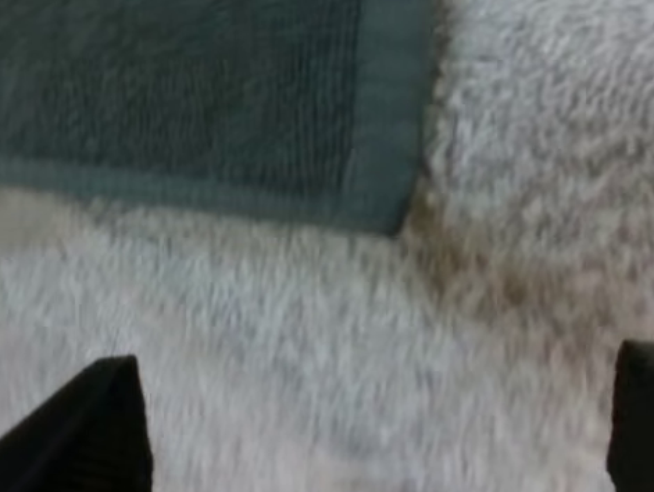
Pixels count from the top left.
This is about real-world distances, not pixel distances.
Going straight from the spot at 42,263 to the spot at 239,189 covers 8.6cm.
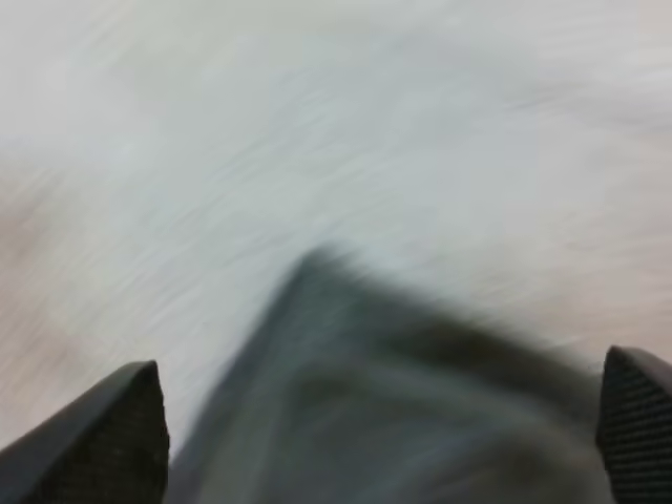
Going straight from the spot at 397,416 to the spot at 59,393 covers 19.9cm.
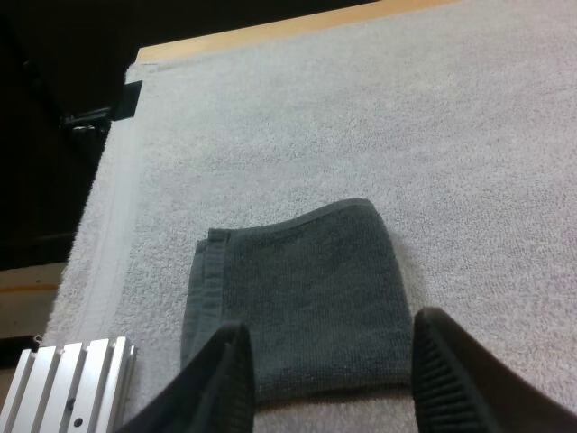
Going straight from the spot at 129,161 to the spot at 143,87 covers 11.3cm.
